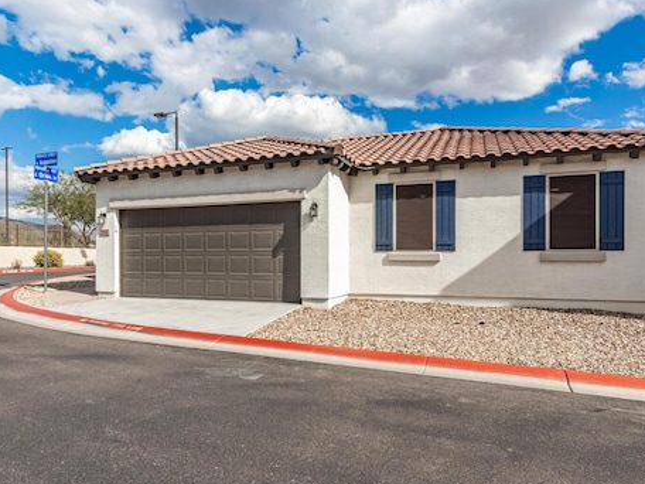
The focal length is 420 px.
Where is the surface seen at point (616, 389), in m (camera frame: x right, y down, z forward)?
(3.58, 1.80, 5.00)

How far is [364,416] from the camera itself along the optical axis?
4.18 meters

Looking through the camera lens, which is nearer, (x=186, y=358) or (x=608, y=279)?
(x=186, y=358)

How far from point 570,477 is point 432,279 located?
725cm

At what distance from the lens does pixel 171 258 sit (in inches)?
449

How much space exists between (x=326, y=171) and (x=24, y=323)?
700cm

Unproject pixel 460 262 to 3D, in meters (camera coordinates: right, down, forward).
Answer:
(3.31, 0.49, 10.00)

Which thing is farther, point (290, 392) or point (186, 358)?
point (186, 358)

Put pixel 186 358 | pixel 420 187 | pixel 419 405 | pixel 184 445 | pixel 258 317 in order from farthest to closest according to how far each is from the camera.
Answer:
pixel 420 187 → pixel 258 317 → pixel 186 358 → pixel 419 405 → pixel 184 445

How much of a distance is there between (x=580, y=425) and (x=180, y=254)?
9.75 metres

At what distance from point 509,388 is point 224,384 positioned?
3.49 metres

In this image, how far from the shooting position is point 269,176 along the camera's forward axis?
409 inches

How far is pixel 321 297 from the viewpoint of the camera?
9737 mm

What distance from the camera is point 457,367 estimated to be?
19.1ft

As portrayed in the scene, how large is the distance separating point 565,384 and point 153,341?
630 cm

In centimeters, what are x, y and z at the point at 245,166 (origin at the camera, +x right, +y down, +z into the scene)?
(-188, -185, 1049)

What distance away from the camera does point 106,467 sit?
317 centimetres

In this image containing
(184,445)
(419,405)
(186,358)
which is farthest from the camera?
(186,358)

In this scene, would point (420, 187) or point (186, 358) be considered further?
point (420, 187)

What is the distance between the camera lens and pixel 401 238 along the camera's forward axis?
1056 centimetres

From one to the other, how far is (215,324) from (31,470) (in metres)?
5.15

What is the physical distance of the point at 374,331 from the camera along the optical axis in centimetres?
771

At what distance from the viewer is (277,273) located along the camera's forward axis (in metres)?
10.4
